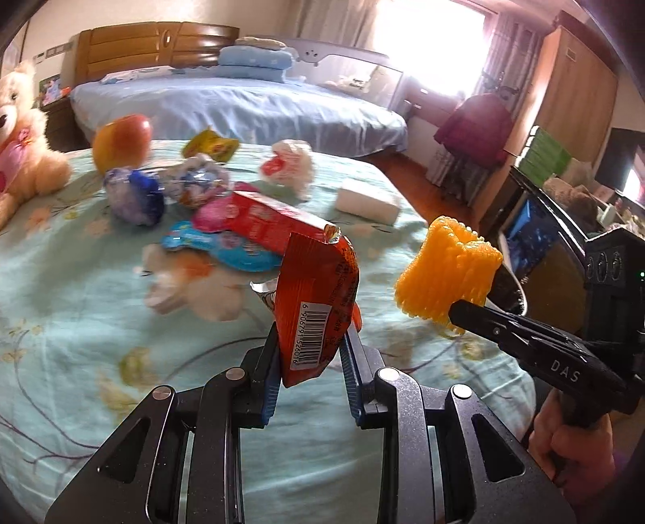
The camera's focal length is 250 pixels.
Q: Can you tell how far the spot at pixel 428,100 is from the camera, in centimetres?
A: 192.5 centimeters
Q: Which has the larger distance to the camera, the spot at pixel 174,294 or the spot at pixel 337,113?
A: the spot at pixel 337,113
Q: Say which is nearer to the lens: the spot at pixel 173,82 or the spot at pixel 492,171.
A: the spot at pixel 173,82
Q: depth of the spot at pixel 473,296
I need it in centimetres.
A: 14.1 centimeters
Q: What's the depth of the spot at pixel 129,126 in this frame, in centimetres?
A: 20.9 centimeters
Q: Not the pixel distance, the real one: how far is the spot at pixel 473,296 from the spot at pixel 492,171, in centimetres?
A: 220.0 centimeters
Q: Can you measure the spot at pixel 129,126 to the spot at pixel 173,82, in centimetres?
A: 118.9 centimeters
